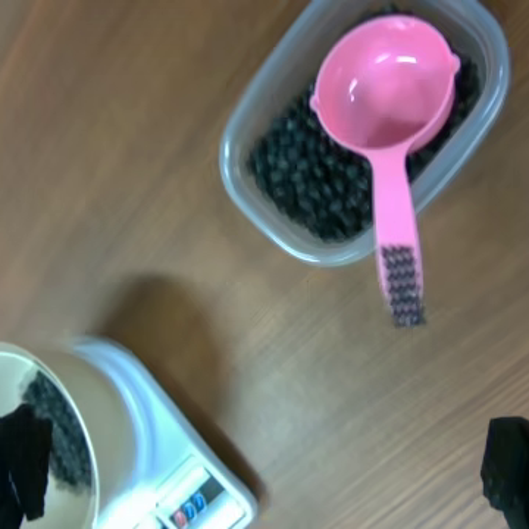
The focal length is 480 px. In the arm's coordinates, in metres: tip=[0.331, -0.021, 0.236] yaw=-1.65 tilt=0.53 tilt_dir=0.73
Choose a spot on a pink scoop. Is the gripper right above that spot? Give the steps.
Pink scoop: pixel (382, 96)
Where the gripper would land: (415, 292)
Error right in the image ≈ -0.015 m
Error up in the image ≈ 0.117 m
Image right, in the arm's axes = (cos(yaw), sin(yaw)) = (cos(-1.65), sin(-1.65)) = (-0.079, -0.997)
Image up, in the arm's axes = (-sin(yaw), cos(yaw)) = (0.997, -0.079)
Move = error right × image right + error up × image up = -0.015 × (-0.079, -0.997) + 0.117 × (0.997, -0.079) = (0.118, 0.006) m
New position = tip + move = (0.331, -0.021) + (0.118, 0.006) = (0.449, -0.015) m
Length of the move = √(0.118² + 0.006²) = 0.118 m
Lined up (within 0.02 m)? 0.118 ≥ 0.02, so no
